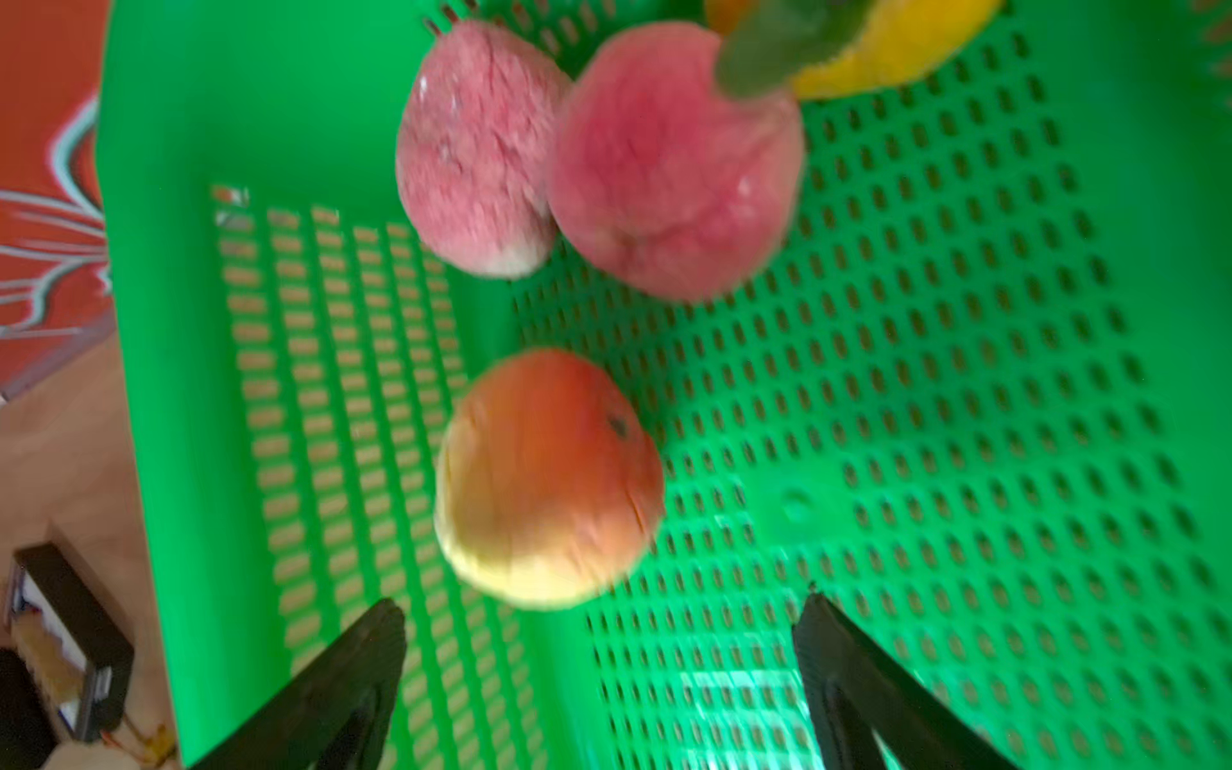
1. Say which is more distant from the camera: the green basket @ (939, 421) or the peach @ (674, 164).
Looks like the green basket.
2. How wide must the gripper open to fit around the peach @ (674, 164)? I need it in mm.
59 mm wide.
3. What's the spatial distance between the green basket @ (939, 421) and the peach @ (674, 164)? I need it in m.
It comes to 0.10 m.
